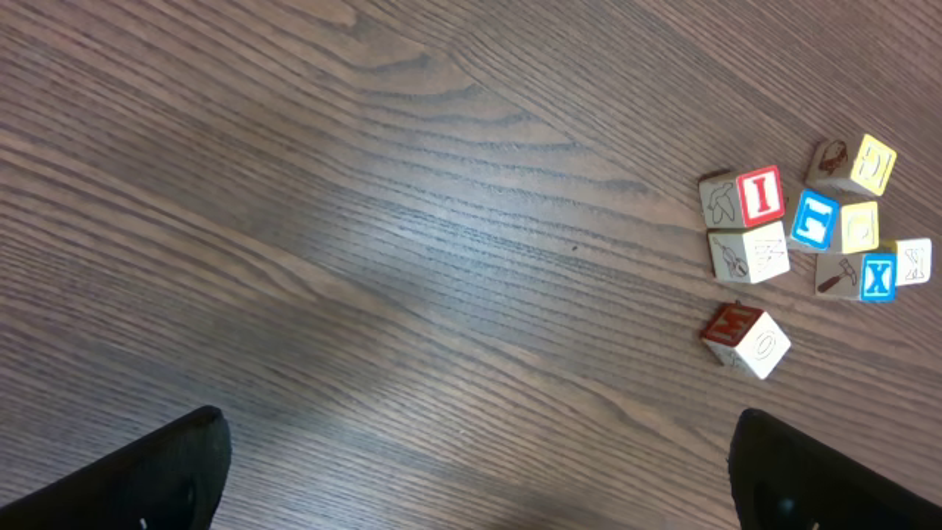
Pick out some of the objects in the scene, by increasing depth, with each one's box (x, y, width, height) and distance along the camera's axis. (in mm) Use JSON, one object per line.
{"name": "wooden alphabet block", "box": [699, 166, 86, 62], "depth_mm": 270}
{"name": "wooden alphabet block", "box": [708, 221, 82, 63], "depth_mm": 273}
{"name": "wooden alphabet block", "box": [701, 303, 89, 77], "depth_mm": 275}
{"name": "wooden alphabet block", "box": [783, 188, 57, 65], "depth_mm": 282}
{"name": "wooden alphabet block", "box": [807, 134, 89, 63], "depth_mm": 291}
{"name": "wooden alphabet block", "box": [826, 202, 54, 53], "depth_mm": 293}
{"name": "wooden alphabet block", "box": [815, 253, 81, 49], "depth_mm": 298}
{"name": "wooden alphabet block", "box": [880, 239, 52, 48], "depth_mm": 308}

